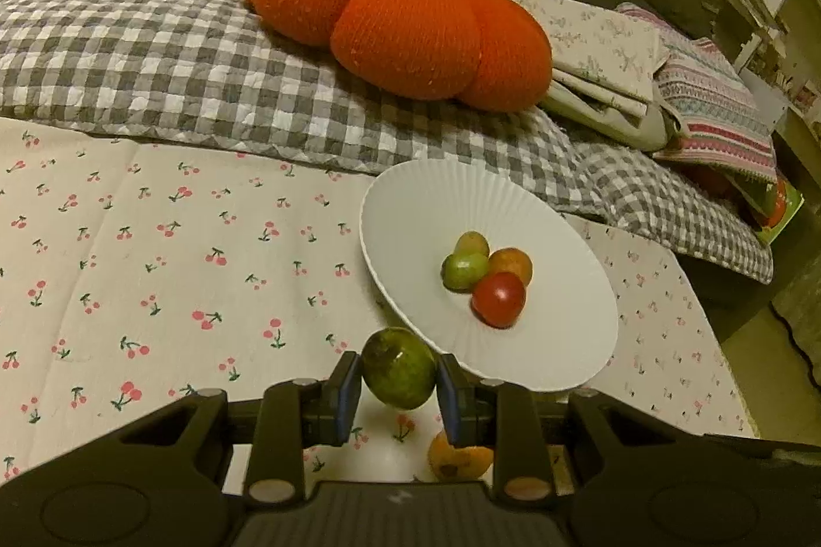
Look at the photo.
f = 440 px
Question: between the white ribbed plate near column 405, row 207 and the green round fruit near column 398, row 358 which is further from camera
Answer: the white ribbed plate

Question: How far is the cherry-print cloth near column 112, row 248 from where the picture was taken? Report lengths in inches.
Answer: 9.3 in

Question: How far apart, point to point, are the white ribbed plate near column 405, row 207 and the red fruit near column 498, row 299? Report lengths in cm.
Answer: 9.9 cm

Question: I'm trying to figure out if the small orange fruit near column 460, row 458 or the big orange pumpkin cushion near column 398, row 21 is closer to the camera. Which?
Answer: the small orange fruit

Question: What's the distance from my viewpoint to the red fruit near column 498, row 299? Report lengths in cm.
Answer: 29.2 cm

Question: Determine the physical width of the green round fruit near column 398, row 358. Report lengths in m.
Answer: 0.030 m

